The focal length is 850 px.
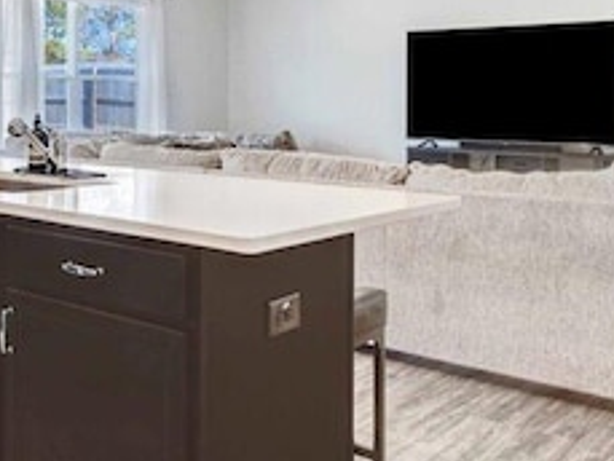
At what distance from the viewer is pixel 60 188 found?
2.58 meters

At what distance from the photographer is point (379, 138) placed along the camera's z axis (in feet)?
26.9

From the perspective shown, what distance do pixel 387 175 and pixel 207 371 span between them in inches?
86.9

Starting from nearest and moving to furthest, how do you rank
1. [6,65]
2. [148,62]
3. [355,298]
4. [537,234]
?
[355,298], [537,234], [6,65], [148,62]

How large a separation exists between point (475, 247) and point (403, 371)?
0.67 meters

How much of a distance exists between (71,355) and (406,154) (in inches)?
244

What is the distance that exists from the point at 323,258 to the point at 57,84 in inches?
223

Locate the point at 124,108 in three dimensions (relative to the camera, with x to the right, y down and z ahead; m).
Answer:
(-1.73, -1.15, 7.93)

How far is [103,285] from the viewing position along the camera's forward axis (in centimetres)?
194

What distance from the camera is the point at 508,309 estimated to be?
389 centimetres

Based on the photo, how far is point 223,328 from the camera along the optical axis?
1833 mm

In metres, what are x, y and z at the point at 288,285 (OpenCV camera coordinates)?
(-0.05, 0.12, 2.02)

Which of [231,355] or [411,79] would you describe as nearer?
[231,355]

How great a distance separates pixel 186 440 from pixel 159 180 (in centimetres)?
116

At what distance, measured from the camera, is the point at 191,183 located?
9.04 feet

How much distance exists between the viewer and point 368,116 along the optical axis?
824cm

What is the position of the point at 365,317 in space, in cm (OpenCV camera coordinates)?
(15, 23, 255)

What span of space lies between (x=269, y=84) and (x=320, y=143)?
849 mm

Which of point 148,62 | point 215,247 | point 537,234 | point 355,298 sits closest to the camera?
point 215,247

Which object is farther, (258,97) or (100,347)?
(258,97)

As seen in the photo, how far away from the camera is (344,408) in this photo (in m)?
2.30

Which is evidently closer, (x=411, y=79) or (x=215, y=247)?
(x=215, y=247)

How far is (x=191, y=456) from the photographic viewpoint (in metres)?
1.84
